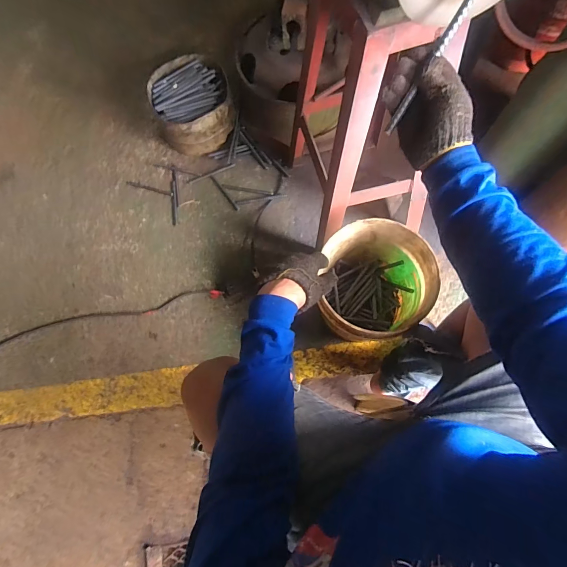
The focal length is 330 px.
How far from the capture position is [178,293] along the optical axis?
1.132m

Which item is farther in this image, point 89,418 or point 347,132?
point 89,418

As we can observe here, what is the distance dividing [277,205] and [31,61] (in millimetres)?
1270

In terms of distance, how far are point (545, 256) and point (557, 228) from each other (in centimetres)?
69.6

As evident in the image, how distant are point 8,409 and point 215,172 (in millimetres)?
1054

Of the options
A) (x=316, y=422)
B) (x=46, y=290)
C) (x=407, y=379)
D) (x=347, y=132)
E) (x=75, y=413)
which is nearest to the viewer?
(x=316, y=422)

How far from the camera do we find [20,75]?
1418 millimetres

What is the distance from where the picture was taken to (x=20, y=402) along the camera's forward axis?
106.1 centimetres

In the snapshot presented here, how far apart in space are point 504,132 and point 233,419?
1005 mm

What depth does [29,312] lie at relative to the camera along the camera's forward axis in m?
1.179

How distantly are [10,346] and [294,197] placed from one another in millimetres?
1156

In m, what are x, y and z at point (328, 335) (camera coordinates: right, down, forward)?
(0.156, 0.180, 1.133)

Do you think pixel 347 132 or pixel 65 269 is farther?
pixel 65 269

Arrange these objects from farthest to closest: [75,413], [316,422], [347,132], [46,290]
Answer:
[46,290] > [75,413] > [347,132] > [316,422]

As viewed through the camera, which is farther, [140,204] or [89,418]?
[140,204]

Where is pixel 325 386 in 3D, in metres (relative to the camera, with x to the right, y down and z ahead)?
(0.140, 0.342, 1.087)

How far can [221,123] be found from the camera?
3.890ft

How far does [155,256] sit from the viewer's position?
1.168 m

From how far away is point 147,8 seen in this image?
149.0 centimetres

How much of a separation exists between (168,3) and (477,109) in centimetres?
143.3

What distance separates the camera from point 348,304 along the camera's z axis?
3.227ft

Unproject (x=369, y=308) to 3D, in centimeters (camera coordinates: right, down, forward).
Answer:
(25.7, 7.4, 98.3)

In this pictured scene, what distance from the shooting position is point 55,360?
107.7 cm
